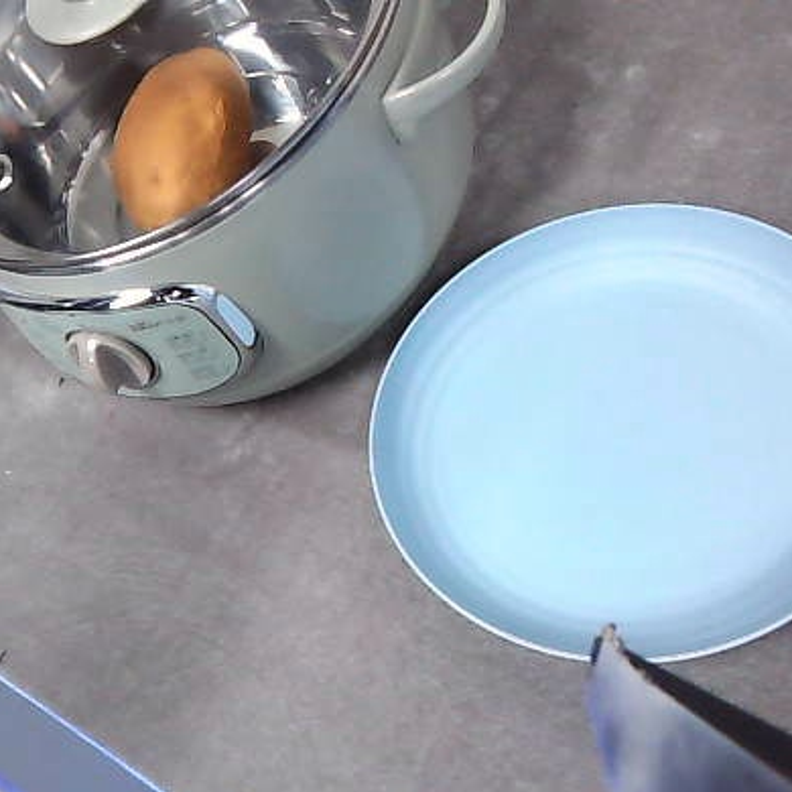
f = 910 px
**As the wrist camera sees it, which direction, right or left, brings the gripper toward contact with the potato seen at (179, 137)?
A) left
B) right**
A

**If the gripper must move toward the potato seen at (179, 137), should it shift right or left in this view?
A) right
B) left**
B

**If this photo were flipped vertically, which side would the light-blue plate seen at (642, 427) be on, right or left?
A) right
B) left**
A

